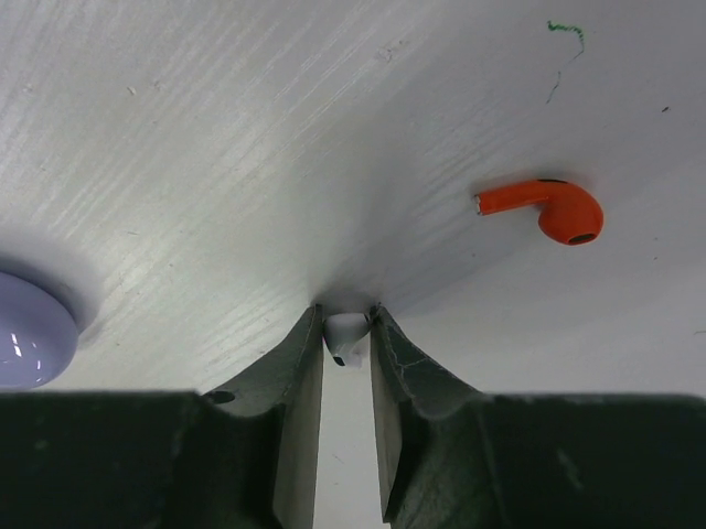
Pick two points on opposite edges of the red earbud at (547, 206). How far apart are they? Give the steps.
Actual size ≈ 2.8 cm
Edge pixels: (497, 188), (602, 226)
Size in pixels = √((602 − 497)² + (226 − 188)²) = 112 px
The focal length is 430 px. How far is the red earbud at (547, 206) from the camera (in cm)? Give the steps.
Distance = focal length × actual size / size in pixels = 430 × 2.8 / 112 = 10.8 cm
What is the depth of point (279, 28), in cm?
8.9
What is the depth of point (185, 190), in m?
0.115
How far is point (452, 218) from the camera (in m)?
0.123
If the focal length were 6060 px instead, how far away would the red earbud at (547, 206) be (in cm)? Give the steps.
Distance = focal length × actual size / size in pixels = 6060 × 2.8 / 112 = 151.5 cm
